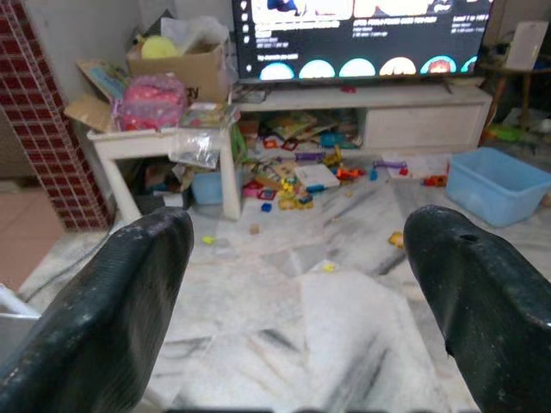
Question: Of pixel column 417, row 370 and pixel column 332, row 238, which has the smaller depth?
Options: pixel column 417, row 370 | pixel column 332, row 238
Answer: pixel column 417, row 370

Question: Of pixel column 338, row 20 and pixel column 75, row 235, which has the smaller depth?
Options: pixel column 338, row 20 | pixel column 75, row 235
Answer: pixel column 75, row 235

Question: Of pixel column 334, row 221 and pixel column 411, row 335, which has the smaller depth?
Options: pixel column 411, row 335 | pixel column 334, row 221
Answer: pixel column 411, row 335

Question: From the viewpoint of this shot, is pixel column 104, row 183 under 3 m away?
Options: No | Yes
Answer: Yes

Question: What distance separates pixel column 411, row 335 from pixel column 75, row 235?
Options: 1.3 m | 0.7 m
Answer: 1.3 m

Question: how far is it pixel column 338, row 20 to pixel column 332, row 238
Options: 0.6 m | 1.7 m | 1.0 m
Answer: 1.0 m

